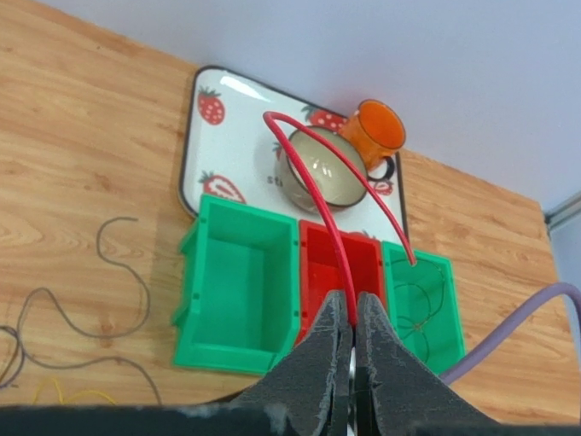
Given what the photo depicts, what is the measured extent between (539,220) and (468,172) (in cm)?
19.1

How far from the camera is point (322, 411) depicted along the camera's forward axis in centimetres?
7.3

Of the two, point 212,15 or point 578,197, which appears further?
point 578,197

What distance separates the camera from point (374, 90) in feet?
2.828

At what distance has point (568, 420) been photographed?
83.4 centimetres

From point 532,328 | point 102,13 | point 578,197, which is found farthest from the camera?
point 578,197

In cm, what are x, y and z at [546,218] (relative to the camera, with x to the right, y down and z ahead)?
(53.9, 0.1, 111.0)

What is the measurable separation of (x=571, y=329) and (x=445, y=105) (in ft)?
1.537

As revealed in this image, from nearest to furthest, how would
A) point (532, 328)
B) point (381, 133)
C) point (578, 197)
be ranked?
point (381, 133) → point (532, 328) → point (578, 197)

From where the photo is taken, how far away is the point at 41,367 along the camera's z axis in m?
0.547

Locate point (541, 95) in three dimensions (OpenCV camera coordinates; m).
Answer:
(0.402, -0.197, 0.852)

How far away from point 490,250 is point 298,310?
0.483 metres

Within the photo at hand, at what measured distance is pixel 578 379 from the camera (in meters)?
0.891

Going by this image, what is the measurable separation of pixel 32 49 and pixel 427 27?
0.506 m

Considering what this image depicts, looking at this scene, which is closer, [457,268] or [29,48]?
[29,48]

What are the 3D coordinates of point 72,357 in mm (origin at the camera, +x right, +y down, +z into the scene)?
(-210, 137, 563)

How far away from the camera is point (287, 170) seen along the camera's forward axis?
73.3 centimetres

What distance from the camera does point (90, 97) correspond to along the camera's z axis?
2.363ft

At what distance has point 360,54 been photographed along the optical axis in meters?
0.802

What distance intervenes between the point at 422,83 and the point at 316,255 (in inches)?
12.89

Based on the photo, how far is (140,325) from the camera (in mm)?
608

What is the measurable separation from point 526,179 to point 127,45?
2.418 feet
